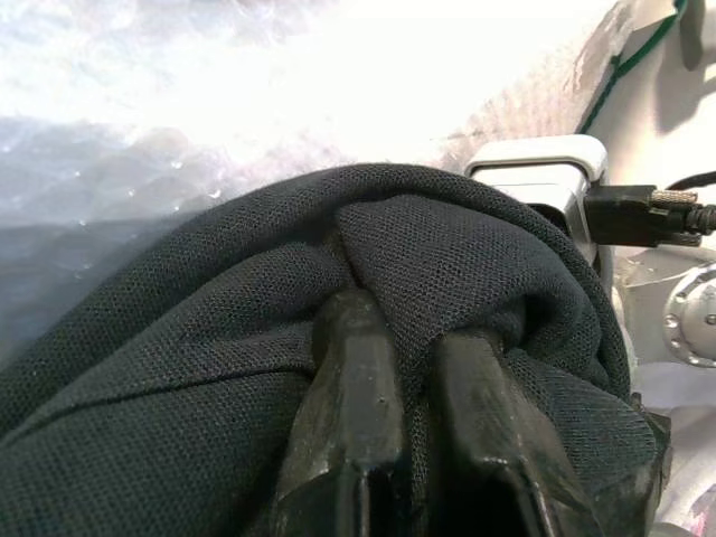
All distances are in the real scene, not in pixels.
Input: How distant is pixel column 121, row 251 from pixel column 316, row 327?
Output: ~45 mm
Input: Please estimate how far pixel column 143, row 40 lies from pixel column 549, row 115.
Output: ~200 mm
Input: For the log: distance between pixel column 148, row 331 and pixel column 624, row 292?
Output: ~202 mm
Input: What distance separates pixel column 316, row 327 from the camera?
Output: ~87 mm
Input: distance camera pixel column 624, row 292
Output: ~206 mm
Input: Which one is closer up, pixel column 549, row 115 or pixel column 148, row 331?
Output: pixel column 148, row 331
Input: What's the z-distance of pixel column 143, row 40 from the camera?
Output: ~80 mm
